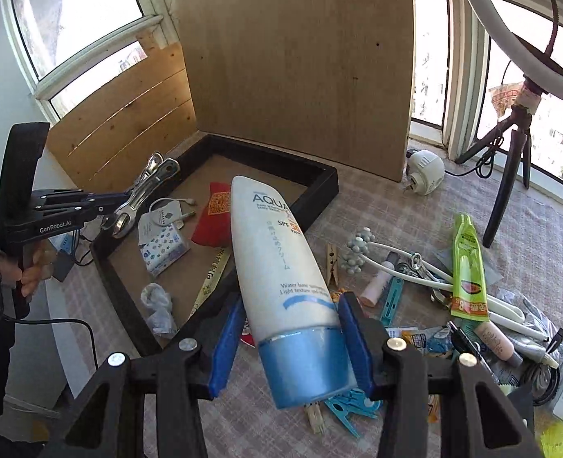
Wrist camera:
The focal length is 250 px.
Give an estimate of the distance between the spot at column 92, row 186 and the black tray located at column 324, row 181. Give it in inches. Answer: 22.1
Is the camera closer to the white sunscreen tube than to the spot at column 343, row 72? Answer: Yes.
